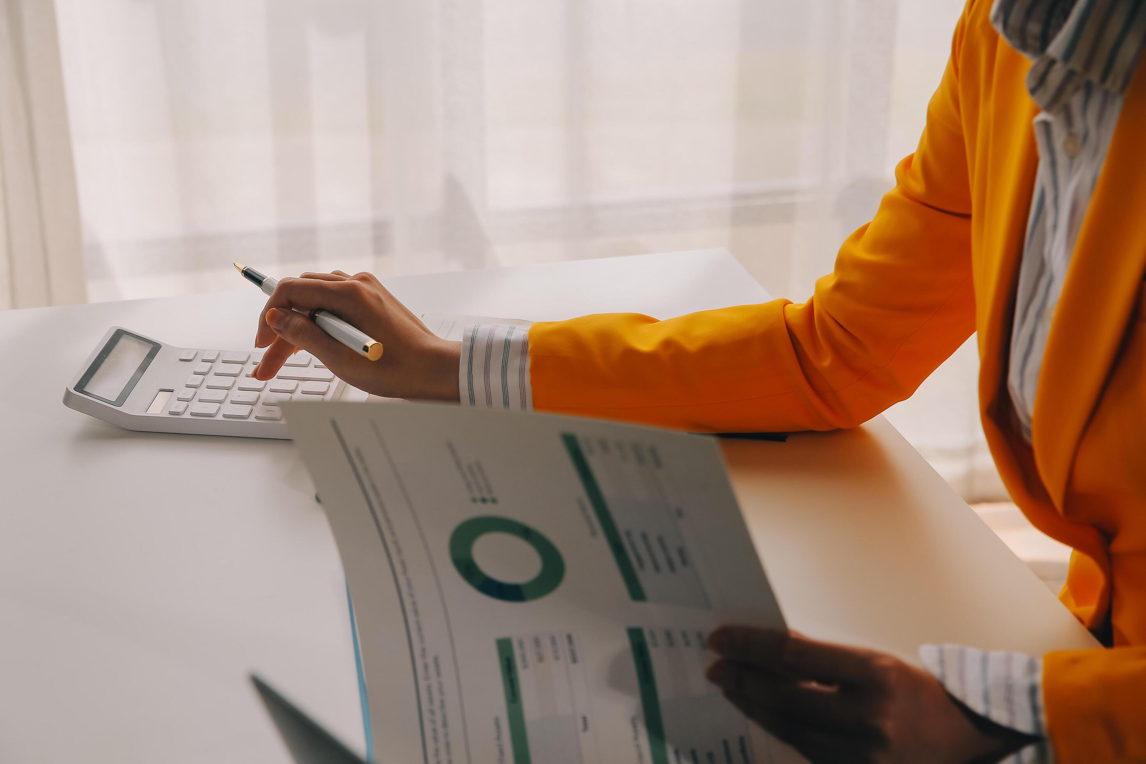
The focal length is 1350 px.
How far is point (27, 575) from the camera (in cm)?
87.1
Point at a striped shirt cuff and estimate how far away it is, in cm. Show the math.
Position in the image: (495, 366)
Endpoints: (488, 324), (503, 408)
Span in pixels = √((503 - 488)² + (408 - 324)²) = 85 px
Real span ≈ 6.4 cm
Distance from the camera = focal length · real span / span in pixels = 1350 · 6.4 / 85 = 101.6 cm
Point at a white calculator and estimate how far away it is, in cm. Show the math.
Position in the image: (195, 388)
Endpoints: (73, 382), (365, 398)
Span in pixels = √((365 - 73)² + (398 - 382)²) = 292 px
Real span ≈ 22.5 cm
Distance from the camera = focal length · real span / span in pixels = 1350 · 22.5 / 292 = 104.0 cm
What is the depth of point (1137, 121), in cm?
79.4
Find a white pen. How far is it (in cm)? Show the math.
Position in the image: (321, 317)
Endpoints: (232, 264), (381, 355)
Span in pixels = √((381 - 232)² + (355 - 264)²) = 175 px
Real span ≈ 12.9 cm
Distance from the camera = focal length · real span / span in pixels = 1350 · 12.9 / 175 = 99.5 cm
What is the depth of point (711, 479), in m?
0.656
